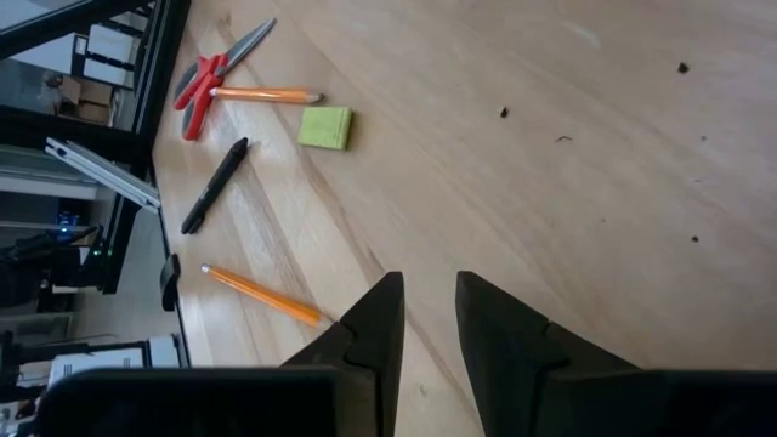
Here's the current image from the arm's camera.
If someone looks at this photo as it is, which side, right or left, should they search for the black pen seen at (238, 151)?
Left.
In a depth image where larger numbers mean farther from the camera, which would have the smaller value, the orange pencil seen at (300, 311) or the scissors seen at (206, 72)?
The orange pencil.
Going by the picture, should the scissors seen at (206, 72) be shifted left or right to make it more off-centre?
Left.
Which direction of camera yaw, left or right, would take the black pen seen at (238, 151) farther from the middle of the image?
Right.
